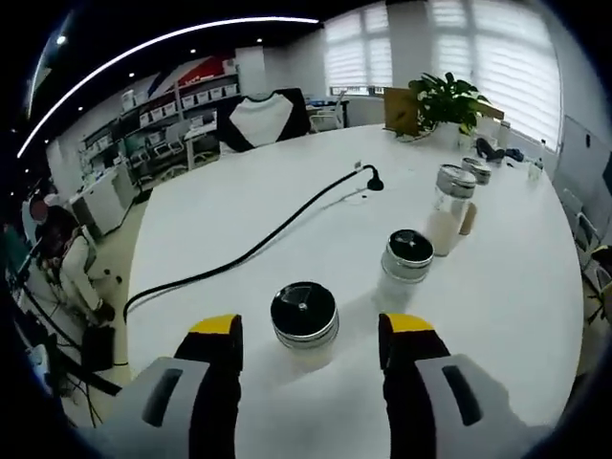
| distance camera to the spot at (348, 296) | 22 centimetres |
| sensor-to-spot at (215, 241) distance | 32 centimetres |
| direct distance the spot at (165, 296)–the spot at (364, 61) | 378 centimetres |
